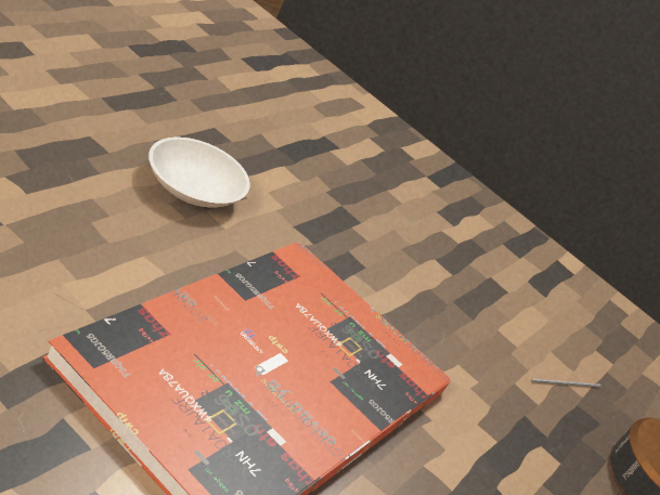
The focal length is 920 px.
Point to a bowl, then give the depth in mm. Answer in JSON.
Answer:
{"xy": [198, 172], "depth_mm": 751}

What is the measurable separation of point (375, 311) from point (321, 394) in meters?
0.111

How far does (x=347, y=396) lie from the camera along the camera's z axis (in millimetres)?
603

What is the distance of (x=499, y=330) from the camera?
2.506ft

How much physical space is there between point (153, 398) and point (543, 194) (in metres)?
0.766

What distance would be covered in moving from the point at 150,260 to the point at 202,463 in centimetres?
18.4

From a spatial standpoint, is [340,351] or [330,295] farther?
[330,295]

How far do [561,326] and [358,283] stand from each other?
0.204 metres

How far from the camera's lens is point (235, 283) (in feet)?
2.118

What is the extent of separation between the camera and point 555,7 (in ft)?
3.638

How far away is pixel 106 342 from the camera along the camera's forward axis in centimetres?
55.4

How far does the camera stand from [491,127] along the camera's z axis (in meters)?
1.201

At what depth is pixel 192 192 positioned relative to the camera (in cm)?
72.7

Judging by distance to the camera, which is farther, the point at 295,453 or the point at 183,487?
the point at 295,453

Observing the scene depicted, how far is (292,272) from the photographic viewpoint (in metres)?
0.682

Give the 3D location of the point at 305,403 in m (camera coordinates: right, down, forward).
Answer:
(-0.016, 0.099, 0.583)

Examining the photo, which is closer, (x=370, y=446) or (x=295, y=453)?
(x=295, y=453)

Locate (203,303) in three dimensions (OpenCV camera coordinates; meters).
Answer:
(-0.084, 0.038, 0.615)
